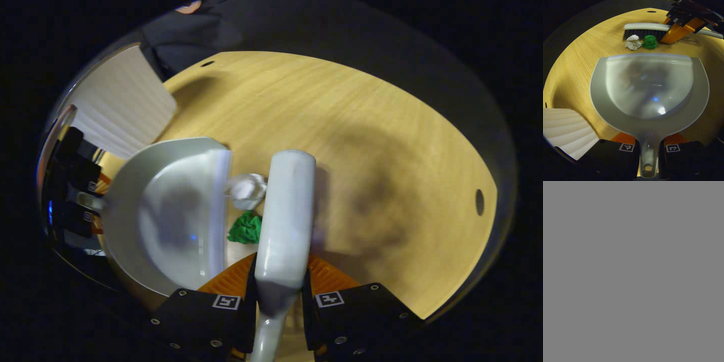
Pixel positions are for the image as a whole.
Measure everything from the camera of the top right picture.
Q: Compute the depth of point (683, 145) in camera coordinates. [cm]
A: 5.2 centimeters
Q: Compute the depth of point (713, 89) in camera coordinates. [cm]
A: 20.0 centimeters
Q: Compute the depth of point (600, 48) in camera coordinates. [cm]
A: 30.3 centimeters
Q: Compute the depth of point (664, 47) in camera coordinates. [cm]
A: 25.9 centimeters
